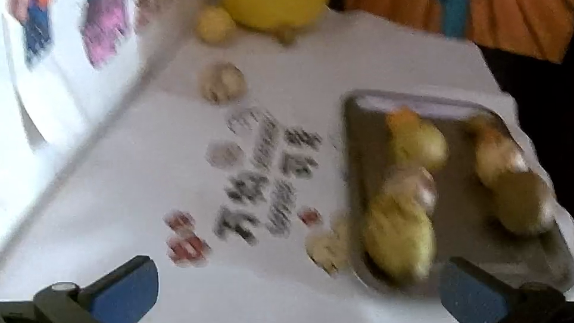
Input: Suppose the robot wants the metal tray located at x=468, y=241 to leave its view as fast as possible. Should it rotate the camera left or right? Answer in JSON.
Output: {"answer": "left"}
Input: With y measured upward from the image's bottom edge, which of the yellow-green pear located at x=399, y=238 or the yellow round fruit located at x=420, y=143 comes first when sorting by y ascending? Answer in JSON.
Output: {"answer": "the yellow-green pear"}
Input: If you guide a person sharing the camera's view toward the yellow-green pear located at x=399, y=238 by clock directions, with 12 straight ahead, is it closer to 3 o'clock or 9 o'clock? Answer in JSON.
Output: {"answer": "3 o'clock"}
Input: If this scene were split into depth-ordered layers for compositing, would the layer for the yellow-green pear located at x=399, y=238 sit above the layer for the striped fruit located at x=224, y=83? Answer in JSON.
Output: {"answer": "yes"}
Input: If this photo is mirrored horizontally, which side of the striped fruit located at x=224, y=83 will the yellow-green pear located at x=399, y=238 be on, right or left? Answer in JSON.
Output: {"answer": "left"}
